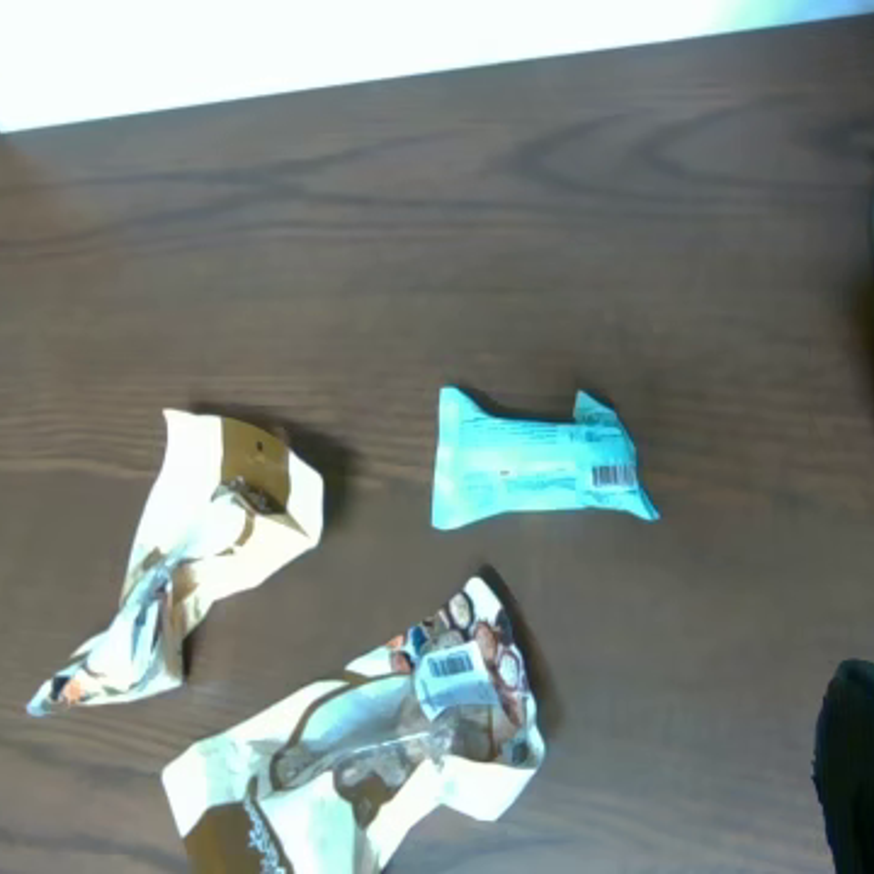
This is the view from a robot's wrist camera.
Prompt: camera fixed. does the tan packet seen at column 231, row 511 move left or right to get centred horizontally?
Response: Right

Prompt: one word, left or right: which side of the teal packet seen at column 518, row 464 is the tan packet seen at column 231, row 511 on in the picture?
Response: Left

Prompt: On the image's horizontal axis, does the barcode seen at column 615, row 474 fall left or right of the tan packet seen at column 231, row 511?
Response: Right

